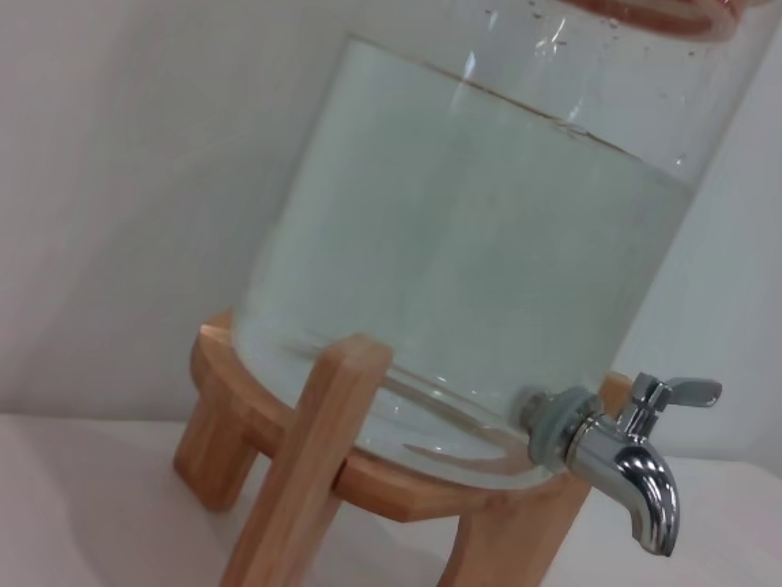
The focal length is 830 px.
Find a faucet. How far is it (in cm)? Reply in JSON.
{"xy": [576, 437], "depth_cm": 28.6}
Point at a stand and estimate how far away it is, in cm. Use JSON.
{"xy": [510, 531], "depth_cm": 36.4}
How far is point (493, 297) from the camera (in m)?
0.28
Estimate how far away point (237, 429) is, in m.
0.28
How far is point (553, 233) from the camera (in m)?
0.27
